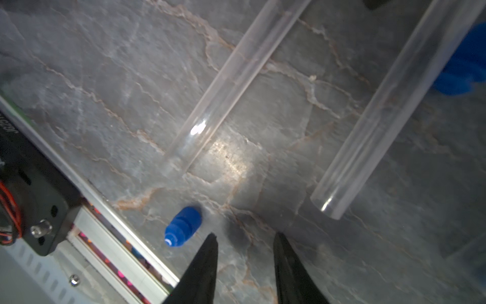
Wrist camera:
Relative to where the hand is now, is the blue stopper near (184, 224) left or right?
left
how about the tube near (343, 175), up or down from the tool axis in the gripper cam?
up
Horizontal alignment with the tube near (343, 175) requires moving which way, left or right?
right
What's the along-axis gap between the gripper tips and the tube near (343, 175)?
~0.9 cm
How far is the blue stopper near (184, 224) beyond where the jaws currently end, along the gripper axis?
~0.8 cm
